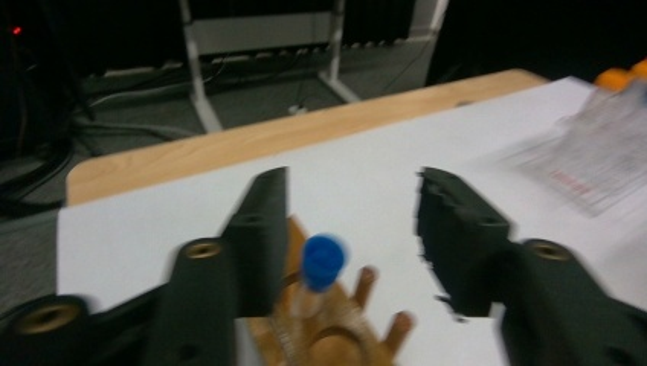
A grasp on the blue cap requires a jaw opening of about 0.6 inches.
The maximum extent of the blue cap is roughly 0.9 inches.
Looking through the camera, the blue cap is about 4.7 inches away.
